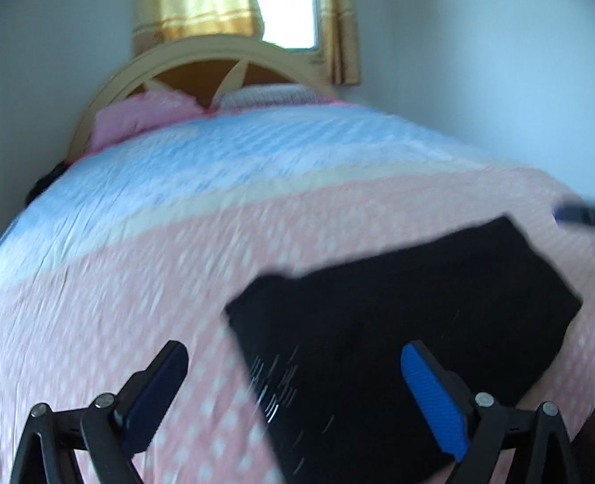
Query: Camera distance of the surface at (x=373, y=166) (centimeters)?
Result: 50.5
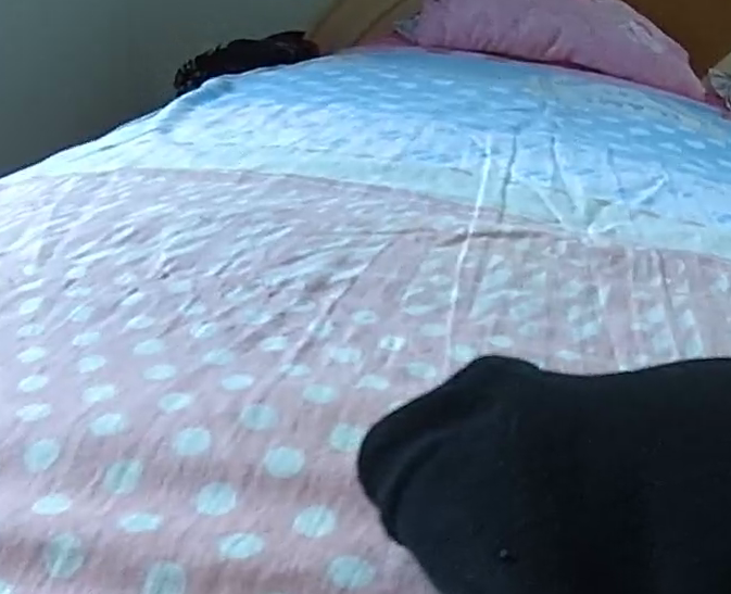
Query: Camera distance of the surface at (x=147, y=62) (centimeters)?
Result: 187.7
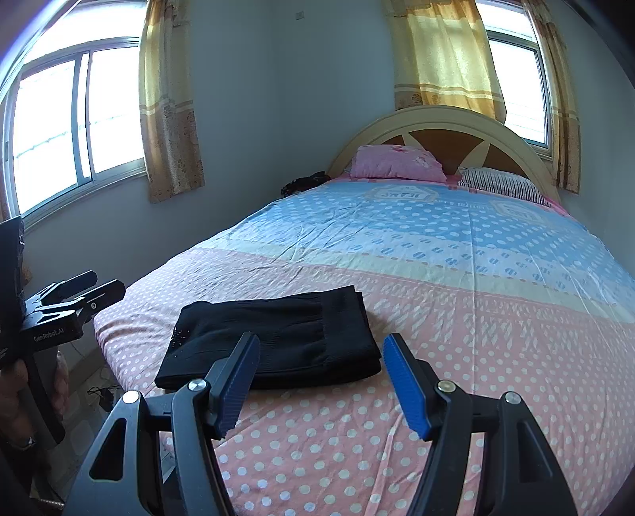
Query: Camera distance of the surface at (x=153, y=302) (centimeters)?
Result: 43.4
